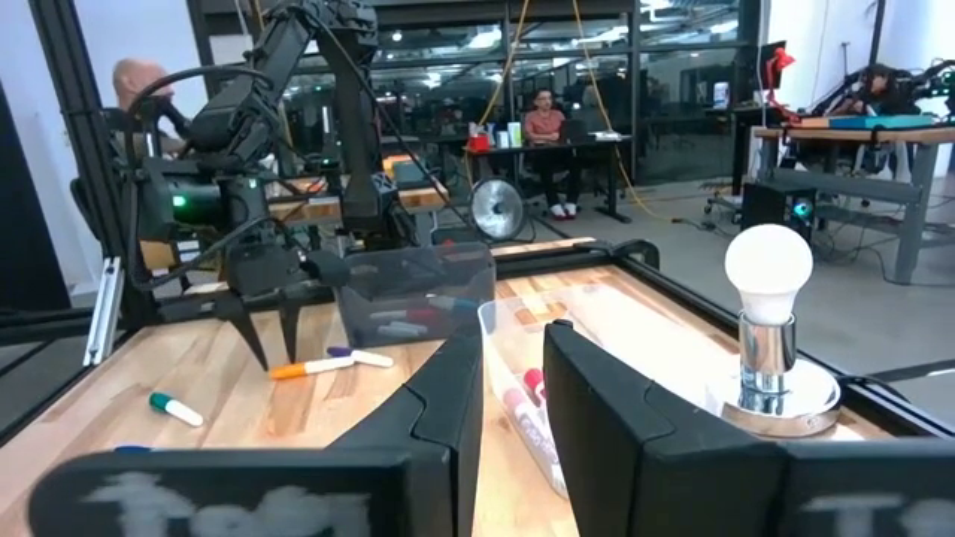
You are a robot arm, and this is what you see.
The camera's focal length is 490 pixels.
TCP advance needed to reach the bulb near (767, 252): 0.243 meters.
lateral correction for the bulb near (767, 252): Right.
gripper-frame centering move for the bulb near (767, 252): 0.206 meters to the right; 0.062 meters down.
